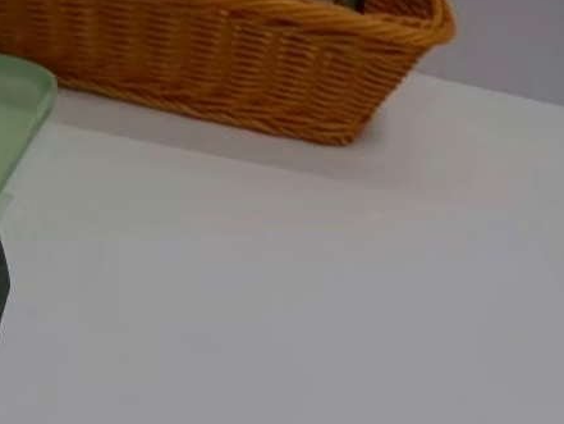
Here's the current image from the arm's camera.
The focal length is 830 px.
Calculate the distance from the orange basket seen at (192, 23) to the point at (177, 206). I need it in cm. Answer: Approx. 10.7 cm
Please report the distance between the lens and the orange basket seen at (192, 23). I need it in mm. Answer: Approx. 451 mm
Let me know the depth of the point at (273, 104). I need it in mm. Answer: Approx. 488 mm
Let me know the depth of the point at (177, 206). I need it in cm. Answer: Approx. 40.6 cm
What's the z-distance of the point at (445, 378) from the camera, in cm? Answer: Approx. 33.6 cm
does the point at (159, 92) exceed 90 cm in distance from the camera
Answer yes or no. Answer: No
